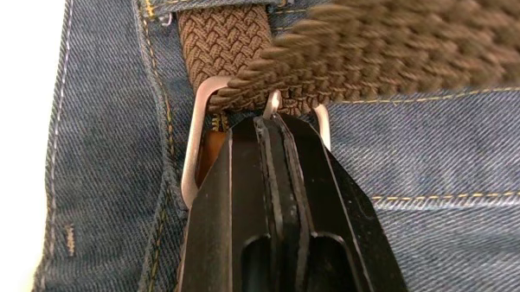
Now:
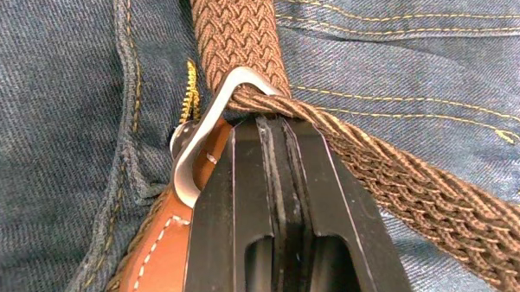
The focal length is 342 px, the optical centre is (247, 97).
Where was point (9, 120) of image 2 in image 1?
[78, 161]
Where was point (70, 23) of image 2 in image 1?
[119, 75]
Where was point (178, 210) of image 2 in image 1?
hidden
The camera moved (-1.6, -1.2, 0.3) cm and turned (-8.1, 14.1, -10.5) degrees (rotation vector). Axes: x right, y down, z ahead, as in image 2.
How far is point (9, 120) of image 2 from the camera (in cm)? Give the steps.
Match in image 1: (78, 161)
Lens distortion: small
With the camera's turn undone = (78, 161) rotated by (8.1, -14.1, 10.5) degrees = (-47, 73)
Shift in x = -47 − 9 = -56 px
Pixels from centre = -47 − 247 = -294 px
Depth = (focal length × move right − pixels from centre × move ahead) ÷ shift = (342 × (-1.6) − (-294) × 0.3) ÷ (-56) = (-547.2 − (-88.2)) ÷ (-56) = -459 ÷ (-56) = 8.2 cm
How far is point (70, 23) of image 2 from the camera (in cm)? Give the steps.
Match in image 1: (119, 75)
Lens distortion: small
With the camera's turn undone = (119, 75) rotated by (8.1, -14.1, 10.5) degrees = (19, -16)
Shift in x = 19 − 70 = -51 px
Pixels from centre = 19 − 247 = -228 px
Depth = (focal length × move right − pixels from centre × move ahead) ÷ shift = (342 × (-1.6) − (-228) × 0.3) ÷ (-51) = (-547.2 − (-68.4)) ÷ (-51) = -478.8 ÷ (-51) = 9.4 cm
